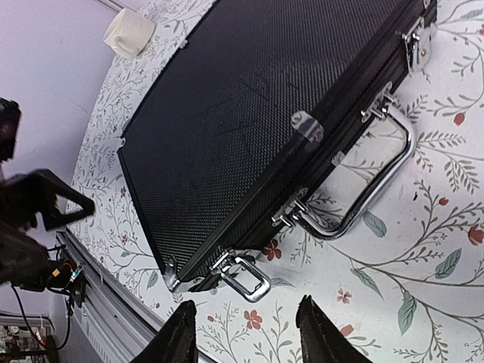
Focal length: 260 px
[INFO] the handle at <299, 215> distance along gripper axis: 8 centimetres
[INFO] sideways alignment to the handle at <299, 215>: Right: 4 centimetres
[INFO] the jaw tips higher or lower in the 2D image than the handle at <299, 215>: Lower
